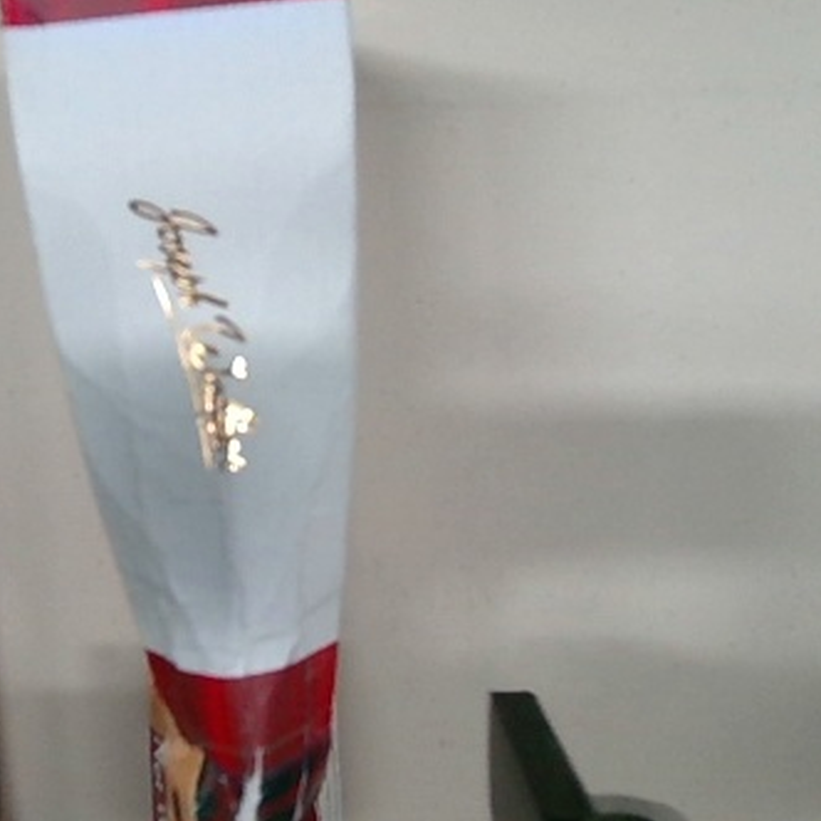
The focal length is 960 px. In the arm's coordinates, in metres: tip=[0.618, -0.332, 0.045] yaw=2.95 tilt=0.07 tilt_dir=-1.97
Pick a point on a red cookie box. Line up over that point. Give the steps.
Red cookie box: pixel (204, 293)
Going straight down, the gripper lands at: (233, 708)
Gap right in the image: about 0.002 m
Gap up in the image: about 0.070 m
Image right, in the arm's axes = (cos(yaw), sin(yaw)) = (cos(2.95), sin(2.95)) = (-0.982, 0.190)
Image up, in the arm's axes = (-sin(yaw), cos(yaw)) = (-0.190, -0.982)
Move = gap right * image right + gap up * image up = 0.002 * (-0.982, 0.190) + 0.070 * (-0.190, -0.982) = (-0.015, -0.068) m
Goal = tip + move = (0.618, -0.332) + (-0.015, -0.068) = (0.603, -0.400) m
Distance to move = sqrt((-0.015)^2 + (-0.068)^2) = 0.070 m
Lined up before the move (within 0.02 m)? 0.070 >= 0.02, so no
